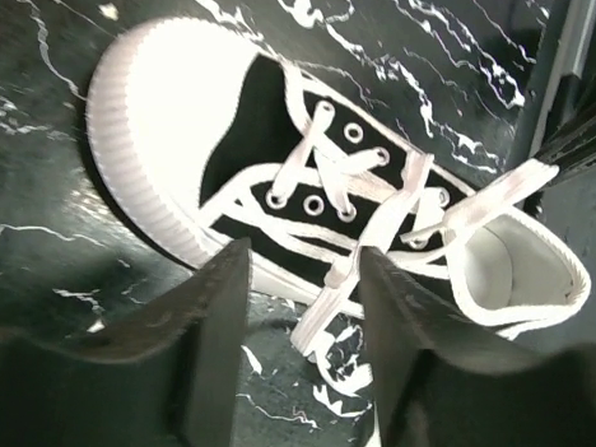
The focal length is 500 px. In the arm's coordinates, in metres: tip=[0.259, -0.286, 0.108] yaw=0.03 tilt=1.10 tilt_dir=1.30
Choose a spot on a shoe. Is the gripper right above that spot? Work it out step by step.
Shoe: pixel (223, 145)
Where the gripper would land: (205, 259)
Error right in the image ≈ -0.009 m (measured parallel to the ground, though from here the point appears right of the landing spot)
Error up in the image ≈ 0.044 m
Image right, in the arm's axes = (cos(yaw), sin(yaw)) = (cos(0.03), sin(0.03)) = (1.000, 0.030)
Image up, in the arm's axes = (-sin(yaw), cos(yaw)) = (-0.030, 1.000)
Move = error right × image right + error up × image up = -0.009 × (1.000, 0.030) + 0.044 × (-0.030, 1.000) = (-0.010, 0.044) m
New position = tip + move = (0.259, -0.286) + (-0.010, 0.044) = (0.249, -0.242) m
Length of the move = √((-0.010)² + 0.044²) = 0.045 m
Lined up (within 0.02 m)? 0.045 ≥ 0.02, so no
